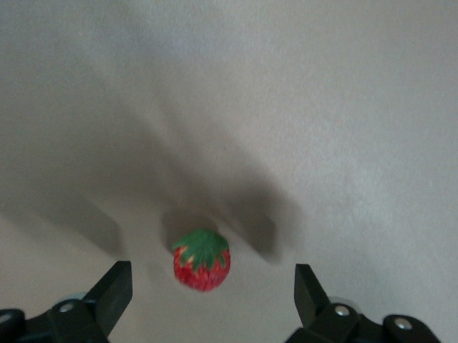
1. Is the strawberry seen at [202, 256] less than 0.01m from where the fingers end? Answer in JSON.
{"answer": false}
